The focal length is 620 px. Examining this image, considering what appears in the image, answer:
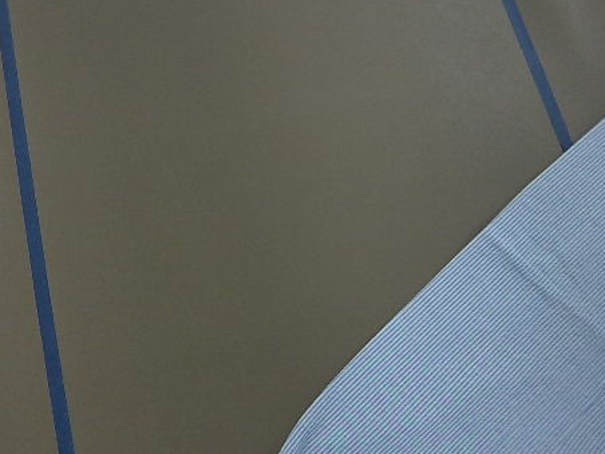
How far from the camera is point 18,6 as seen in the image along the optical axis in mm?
474

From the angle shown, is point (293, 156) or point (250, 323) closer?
point (250, 323)

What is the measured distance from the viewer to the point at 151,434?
1.319 feet

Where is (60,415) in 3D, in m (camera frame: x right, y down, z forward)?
(-0.158, 0.124, 0.399)

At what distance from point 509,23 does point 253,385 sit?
349 mm

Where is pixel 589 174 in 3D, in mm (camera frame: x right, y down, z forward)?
(214, -39, 481)

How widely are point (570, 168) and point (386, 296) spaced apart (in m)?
0.174

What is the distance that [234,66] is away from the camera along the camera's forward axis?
479 millimetres

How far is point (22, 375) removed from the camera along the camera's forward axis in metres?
0.403

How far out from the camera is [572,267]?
0.461m

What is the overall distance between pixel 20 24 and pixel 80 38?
0.160 ft

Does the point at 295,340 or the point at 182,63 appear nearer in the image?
the point at 295,340

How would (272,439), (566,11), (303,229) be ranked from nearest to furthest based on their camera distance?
(272,439) → (303,229) → (566,11)

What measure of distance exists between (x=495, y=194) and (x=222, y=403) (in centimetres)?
24.8

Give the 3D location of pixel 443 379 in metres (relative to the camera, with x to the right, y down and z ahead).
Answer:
(0.095, 0.103, 0.430)

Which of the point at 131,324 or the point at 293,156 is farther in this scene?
the point at 293,156

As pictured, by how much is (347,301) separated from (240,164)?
127 mm

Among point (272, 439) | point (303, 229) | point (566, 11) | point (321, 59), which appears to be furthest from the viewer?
point (566, 11)

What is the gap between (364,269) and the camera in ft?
1.464

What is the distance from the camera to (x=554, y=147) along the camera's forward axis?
0.487 meters

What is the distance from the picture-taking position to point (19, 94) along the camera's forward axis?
1.494 ft

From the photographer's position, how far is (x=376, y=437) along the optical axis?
413 millimetres

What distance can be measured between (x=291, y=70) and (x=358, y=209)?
12.2 cm
